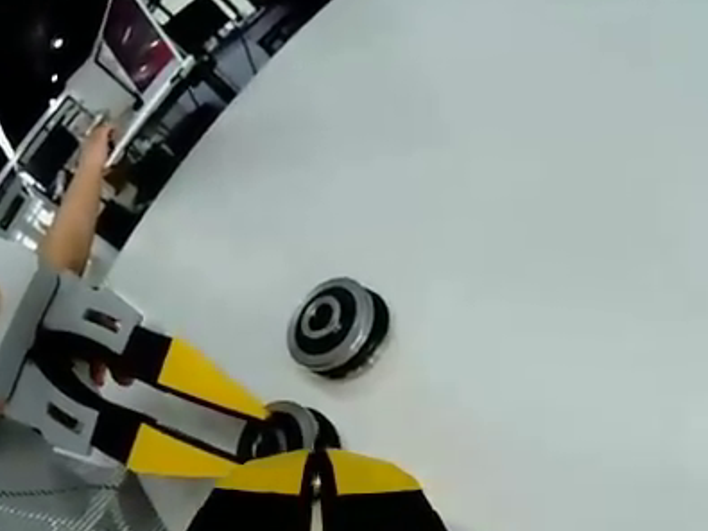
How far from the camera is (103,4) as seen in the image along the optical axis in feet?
10.357

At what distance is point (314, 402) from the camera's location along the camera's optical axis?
0.516ft

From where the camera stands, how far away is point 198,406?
0.653 feet

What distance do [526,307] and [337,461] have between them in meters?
0.085

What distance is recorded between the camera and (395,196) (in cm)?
20.6

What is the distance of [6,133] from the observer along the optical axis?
3.081 meters

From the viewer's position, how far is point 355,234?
207 mm

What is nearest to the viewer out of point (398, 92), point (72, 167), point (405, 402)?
point (405, 402)

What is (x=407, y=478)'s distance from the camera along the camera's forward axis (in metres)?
0.083

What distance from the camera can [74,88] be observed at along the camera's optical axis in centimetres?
380.2

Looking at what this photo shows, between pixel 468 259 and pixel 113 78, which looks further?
pixel 113 78

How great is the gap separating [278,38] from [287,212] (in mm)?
2011

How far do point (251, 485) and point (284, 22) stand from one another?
2.226 metres

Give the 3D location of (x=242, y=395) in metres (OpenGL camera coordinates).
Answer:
(-0.043, -0.052, -0.140)

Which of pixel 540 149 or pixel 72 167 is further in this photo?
pixel 72 167

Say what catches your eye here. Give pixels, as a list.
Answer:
- black rubber ring [284, 429]

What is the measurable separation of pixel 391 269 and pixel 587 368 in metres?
0.099

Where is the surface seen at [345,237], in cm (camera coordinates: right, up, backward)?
(-0.5, 1.5, -21.1)
